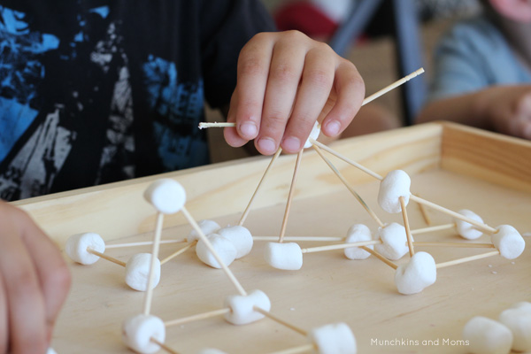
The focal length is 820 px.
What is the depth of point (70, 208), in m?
0.419
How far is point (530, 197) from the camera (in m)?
0.485
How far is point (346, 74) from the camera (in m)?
0.444
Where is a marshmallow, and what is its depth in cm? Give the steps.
Pixel: (246, 307)
Edge pixels: (225, 314), (268, 300)
Apparent size = sqrt((268 - 225)^2 + (314 - 300)^2) = 45 px
Actual size ≈ 1.9 cm
Distance from the camera = focal length * actual size / apparent size = 820 * 1.9 / 45 = 34.6 cm
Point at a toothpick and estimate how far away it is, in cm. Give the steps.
Pixel: (152, 264)
Edge pixels: (146, 315), (160, 212)
Apparent size = sqrt((160 - 146)^2 + (315 - 212)^2) = 104 px
Actual size ≈ 4.2 cm
Distance from the camera = focal length * actual size / apparent size = 820 * 4.2 / 104 = 33.1 cm
